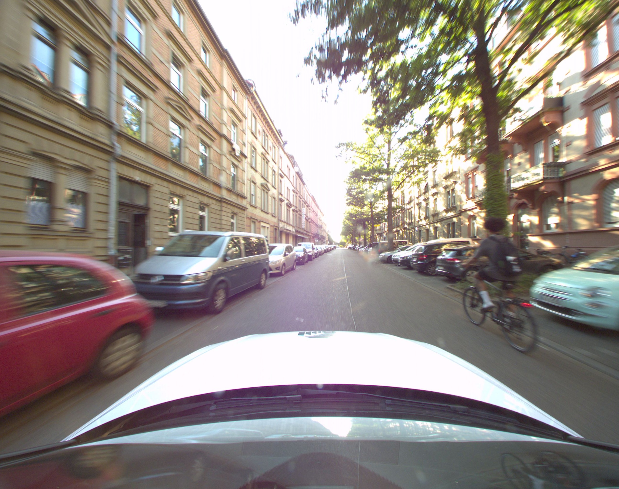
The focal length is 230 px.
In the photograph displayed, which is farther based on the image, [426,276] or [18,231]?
[426,276]

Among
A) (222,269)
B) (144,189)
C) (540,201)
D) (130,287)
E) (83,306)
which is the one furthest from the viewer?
(540,201)

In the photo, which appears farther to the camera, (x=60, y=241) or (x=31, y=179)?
(x=60, y=241)

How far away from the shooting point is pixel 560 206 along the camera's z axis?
12379mm

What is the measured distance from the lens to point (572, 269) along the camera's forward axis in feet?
15.1

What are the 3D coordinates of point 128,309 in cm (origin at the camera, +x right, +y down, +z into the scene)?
(-229, 80, 285)

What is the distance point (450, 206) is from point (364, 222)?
71.7ft

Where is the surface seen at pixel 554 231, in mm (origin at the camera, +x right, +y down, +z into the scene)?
(13126, -617, 12615)

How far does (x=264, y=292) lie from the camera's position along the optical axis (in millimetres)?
7677

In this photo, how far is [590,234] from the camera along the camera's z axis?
1078 cm

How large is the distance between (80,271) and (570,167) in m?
18.4

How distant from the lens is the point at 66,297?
274 centimetres

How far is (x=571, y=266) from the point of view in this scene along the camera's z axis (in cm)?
485

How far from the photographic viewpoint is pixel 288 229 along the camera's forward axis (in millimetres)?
35553

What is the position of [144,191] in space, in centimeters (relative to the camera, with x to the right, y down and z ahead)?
(-755, -228, 1033)

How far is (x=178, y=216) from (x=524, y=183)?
19724mm

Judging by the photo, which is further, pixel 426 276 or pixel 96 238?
pixel 426 276

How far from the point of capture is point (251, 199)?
21.4 meters

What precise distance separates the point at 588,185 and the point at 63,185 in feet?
68.1

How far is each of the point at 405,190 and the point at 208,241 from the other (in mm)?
23392

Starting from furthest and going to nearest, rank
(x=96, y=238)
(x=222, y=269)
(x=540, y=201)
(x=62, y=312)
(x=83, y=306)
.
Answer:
(x=540, y=201) > (x=96, y=238) > (x=222, y=269) > (x=83, y=306) > (x=62, y=312)

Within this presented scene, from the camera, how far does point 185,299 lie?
4683 millimetres

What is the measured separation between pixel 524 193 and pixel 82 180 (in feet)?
70.1
